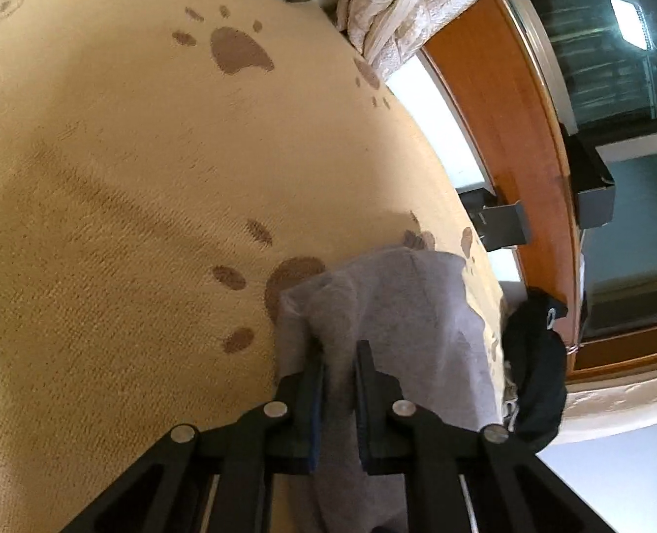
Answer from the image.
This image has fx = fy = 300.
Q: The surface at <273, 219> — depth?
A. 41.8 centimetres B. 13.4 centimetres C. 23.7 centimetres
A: B
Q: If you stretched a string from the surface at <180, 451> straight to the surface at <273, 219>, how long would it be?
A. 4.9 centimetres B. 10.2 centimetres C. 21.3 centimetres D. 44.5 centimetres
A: B
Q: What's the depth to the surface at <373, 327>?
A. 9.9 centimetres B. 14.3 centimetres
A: B
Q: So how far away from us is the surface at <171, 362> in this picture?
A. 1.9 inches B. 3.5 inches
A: B
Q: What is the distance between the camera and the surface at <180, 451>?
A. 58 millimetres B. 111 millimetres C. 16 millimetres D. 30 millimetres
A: A
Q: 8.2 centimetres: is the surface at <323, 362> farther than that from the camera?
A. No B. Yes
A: B
